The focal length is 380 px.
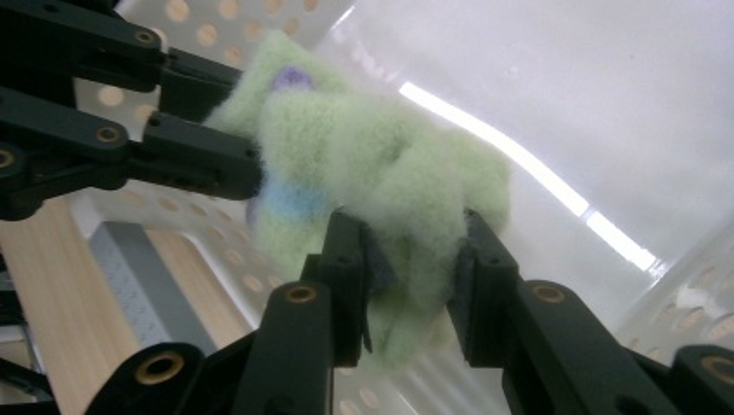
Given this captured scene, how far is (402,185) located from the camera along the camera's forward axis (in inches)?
3.24

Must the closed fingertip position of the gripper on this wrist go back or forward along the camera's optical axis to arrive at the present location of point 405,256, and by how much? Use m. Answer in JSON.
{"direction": "back", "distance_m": 0.024}

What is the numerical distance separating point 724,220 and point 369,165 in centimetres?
12.8

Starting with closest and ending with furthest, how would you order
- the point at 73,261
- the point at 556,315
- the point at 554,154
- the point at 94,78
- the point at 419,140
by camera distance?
the point at 556,315
the point at 419,140
the point at 94,78
the point at 554,154
the point at 73,261

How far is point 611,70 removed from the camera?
0.148m

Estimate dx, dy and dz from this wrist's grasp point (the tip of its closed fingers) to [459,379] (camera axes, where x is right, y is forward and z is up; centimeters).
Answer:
(2.8, 3.3, -5.8)

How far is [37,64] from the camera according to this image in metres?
0.114

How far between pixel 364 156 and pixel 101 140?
6.8 centimetres

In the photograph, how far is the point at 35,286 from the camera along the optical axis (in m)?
0.248

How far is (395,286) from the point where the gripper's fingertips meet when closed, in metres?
0.024

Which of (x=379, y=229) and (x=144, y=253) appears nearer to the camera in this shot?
(x=379, y=229)

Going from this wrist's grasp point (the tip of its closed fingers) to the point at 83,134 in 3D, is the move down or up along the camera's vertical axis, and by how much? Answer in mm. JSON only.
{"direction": "up", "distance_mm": 27}

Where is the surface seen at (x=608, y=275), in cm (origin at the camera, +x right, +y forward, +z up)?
(8.9, 13.6, -2.5)

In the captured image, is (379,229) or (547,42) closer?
(379,229)

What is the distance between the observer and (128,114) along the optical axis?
158mm

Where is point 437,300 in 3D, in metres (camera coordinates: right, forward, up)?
(0.017, 0.088, -0.021)

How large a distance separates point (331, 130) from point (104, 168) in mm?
62

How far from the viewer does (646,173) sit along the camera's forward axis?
138 millimetres

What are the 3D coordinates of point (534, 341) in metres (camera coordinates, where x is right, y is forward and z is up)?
(0.027, 0.060, -0.021)

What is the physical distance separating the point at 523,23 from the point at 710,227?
0.351 feet

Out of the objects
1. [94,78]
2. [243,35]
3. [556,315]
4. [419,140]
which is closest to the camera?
[556,315]

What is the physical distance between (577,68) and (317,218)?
0.128m

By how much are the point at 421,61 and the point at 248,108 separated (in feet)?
0.347

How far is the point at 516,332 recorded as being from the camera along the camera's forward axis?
0.068 metres

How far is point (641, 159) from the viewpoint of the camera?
139mm

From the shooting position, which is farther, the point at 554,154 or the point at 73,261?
the point at 73,261

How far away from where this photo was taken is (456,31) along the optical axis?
17.5 cm
